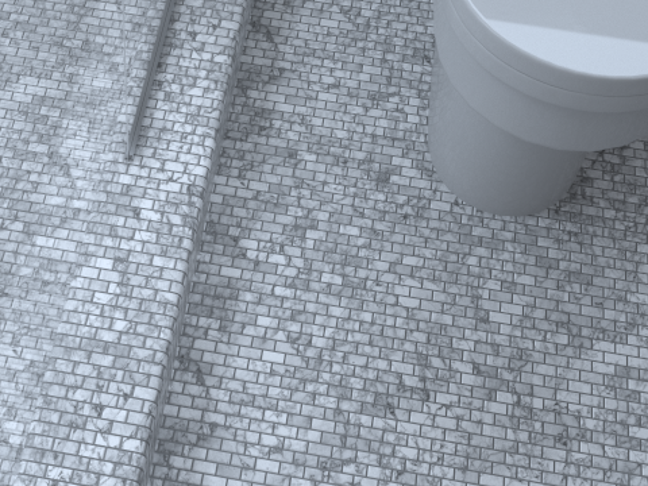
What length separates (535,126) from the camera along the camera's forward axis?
1.44 meters

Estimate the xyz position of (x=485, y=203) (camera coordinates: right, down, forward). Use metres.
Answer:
(0.23, -0.06, 1.79)

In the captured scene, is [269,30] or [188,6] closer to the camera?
[188,6]

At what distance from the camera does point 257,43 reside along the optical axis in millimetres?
1942

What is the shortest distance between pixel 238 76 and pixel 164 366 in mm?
593

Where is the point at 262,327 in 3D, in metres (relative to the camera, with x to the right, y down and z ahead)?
(-0.08, 0.12, 1.65)

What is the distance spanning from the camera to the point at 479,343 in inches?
65.9

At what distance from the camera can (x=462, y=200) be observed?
181 cm

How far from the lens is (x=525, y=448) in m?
1.59

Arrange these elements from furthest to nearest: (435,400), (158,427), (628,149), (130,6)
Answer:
(130,6), (628,149), (435,400), (158,427)

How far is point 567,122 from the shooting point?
1424 mm

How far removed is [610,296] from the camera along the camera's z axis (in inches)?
68.7

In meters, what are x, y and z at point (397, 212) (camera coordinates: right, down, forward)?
(0.11, -0.04, 1.78)

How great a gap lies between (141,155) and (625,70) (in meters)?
0.66

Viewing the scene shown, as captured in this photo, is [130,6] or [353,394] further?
[130,6]

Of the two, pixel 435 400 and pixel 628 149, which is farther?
pixel 628 149

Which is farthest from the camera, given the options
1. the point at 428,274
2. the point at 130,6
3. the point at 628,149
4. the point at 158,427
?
the point at 130,6

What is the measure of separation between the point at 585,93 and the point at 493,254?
435 millimetres

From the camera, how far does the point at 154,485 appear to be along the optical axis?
1.50 metres

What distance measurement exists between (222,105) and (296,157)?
16 cm

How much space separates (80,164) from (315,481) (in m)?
0.76

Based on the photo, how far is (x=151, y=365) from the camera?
1478mm

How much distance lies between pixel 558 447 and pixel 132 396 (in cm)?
56
